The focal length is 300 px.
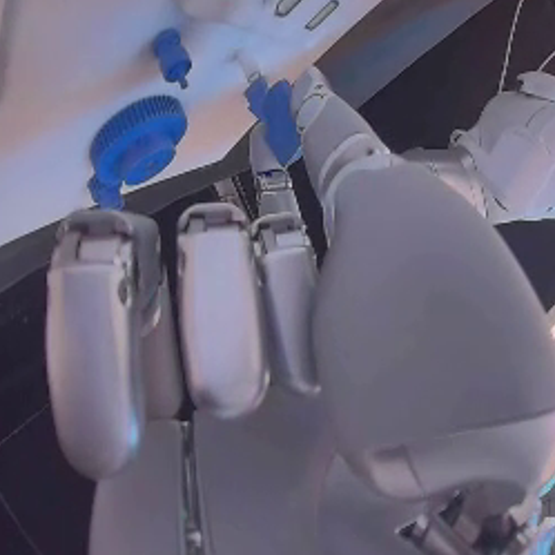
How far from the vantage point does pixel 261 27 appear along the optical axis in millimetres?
136

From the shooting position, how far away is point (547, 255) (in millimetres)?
929

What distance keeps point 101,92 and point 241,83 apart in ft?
0.357

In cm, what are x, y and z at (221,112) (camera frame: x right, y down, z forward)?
(-4.8, -10.2, 22.5)

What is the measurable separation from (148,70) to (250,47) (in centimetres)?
6.7

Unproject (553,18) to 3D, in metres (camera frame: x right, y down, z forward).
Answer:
(0.605, -0.443, 0.360)

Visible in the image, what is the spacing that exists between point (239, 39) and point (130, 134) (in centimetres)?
7.3

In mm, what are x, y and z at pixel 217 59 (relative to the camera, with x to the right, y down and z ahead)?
(-39, -97, 154)

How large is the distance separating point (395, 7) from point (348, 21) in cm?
7.2

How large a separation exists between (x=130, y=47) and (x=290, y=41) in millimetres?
103

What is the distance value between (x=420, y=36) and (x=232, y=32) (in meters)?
0.357

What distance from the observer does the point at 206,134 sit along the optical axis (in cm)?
24.7

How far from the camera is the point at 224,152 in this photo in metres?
0.320

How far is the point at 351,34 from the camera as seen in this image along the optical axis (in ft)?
0.725

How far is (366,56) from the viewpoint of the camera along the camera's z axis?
0.304m

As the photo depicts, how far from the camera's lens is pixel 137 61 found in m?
0.117

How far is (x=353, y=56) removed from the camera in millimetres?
279

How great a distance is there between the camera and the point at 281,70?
215 millimetres
